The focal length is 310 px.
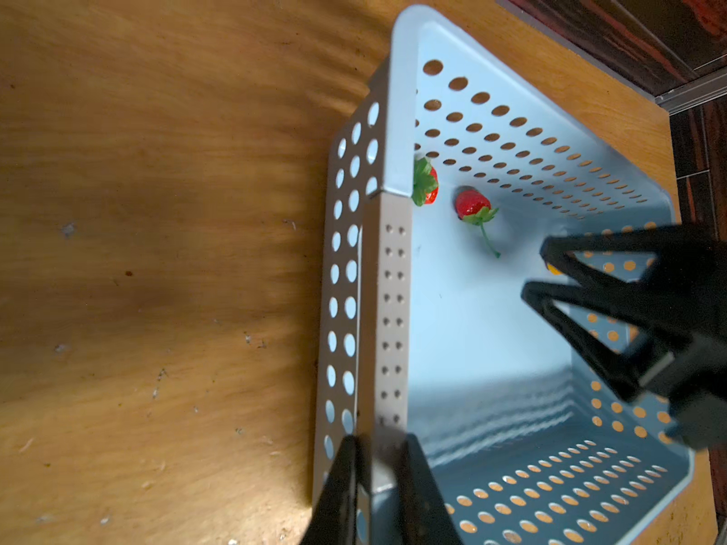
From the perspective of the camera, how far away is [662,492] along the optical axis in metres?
0.197

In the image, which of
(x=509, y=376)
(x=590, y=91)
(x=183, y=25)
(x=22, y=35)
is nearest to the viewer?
(x=22, y=35)

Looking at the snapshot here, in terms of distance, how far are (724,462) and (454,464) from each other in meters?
0.731

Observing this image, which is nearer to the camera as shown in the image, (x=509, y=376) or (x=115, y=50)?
(x=115, y=50)

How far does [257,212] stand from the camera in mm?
155

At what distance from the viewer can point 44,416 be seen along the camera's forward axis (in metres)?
0.111

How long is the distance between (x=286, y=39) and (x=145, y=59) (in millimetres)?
71

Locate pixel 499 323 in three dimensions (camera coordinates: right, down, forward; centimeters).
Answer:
(10.8, 3.8, 24.0)

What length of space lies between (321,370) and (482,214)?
151 millimetres

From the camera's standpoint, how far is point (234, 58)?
0.155 metres

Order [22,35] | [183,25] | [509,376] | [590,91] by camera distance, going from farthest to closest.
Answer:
[590,91] > [509,376] > [183,25] > [22,35]

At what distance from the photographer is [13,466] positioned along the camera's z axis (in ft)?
0.350

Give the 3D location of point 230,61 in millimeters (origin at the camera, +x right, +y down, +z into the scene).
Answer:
(-66, -99, 154)

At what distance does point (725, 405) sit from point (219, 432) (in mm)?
221

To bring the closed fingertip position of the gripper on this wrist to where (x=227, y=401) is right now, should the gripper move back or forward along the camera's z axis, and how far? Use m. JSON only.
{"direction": "forward", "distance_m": 0.046}

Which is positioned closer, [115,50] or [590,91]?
[115,50]

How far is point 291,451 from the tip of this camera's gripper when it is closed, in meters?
0.079

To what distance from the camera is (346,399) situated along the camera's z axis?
126 millimetres

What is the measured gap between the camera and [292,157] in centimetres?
16.7

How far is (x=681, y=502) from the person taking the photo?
18.20 inches

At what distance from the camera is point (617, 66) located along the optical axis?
46.0cm

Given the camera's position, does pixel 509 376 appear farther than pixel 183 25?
Yes

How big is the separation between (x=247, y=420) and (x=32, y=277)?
0.319 ft

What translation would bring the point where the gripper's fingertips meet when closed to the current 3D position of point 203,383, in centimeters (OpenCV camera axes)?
(-7.3, -0.4, 4.2)

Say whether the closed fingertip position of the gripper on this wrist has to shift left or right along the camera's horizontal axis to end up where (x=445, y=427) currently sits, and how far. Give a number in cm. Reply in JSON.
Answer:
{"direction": "right", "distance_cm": 5.4}

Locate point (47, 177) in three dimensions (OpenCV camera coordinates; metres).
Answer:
(-0.119, -0.033, 0.116)

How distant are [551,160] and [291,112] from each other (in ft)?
0.531
